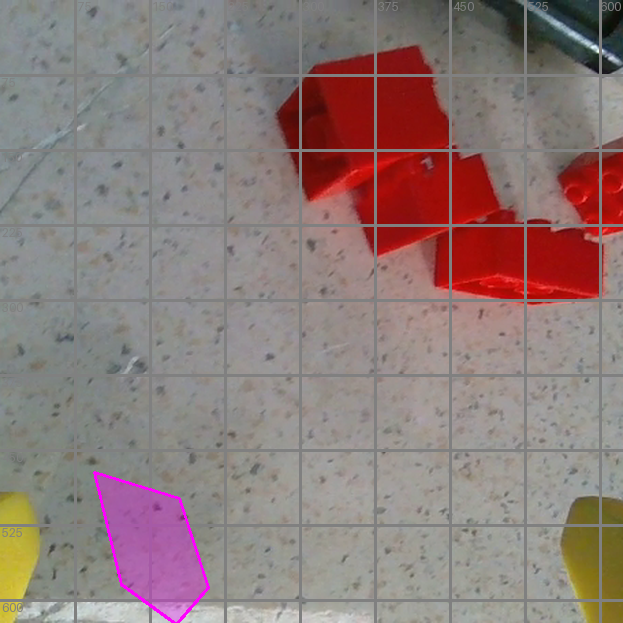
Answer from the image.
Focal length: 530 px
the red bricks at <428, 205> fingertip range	0.104 m
